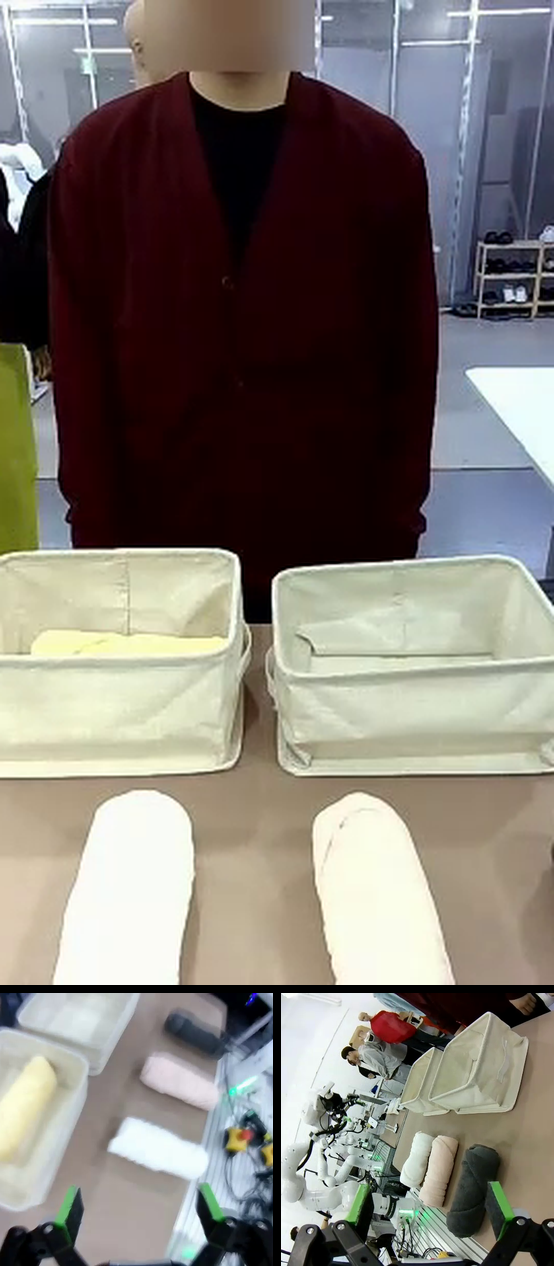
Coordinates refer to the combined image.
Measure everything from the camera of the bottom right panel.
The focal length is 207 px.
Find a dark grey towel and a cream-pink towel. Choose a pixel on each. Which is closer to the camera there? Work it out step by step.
Dark grey towel: at (473, 1187), depth ≈ 41.7 cm
Cream-pink towel: at (438, 1170), depth ≈ 59.3 cm
Compare the depths: 41.7 < 59.3
Closer: dark grey towel
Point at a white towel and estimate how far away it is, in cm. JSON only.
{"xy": [415, 1158], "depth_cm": 75.7}
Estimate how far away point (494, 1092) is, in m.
0.445
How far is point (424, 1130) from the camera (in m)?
0.954
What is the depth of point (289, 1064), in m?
3.697
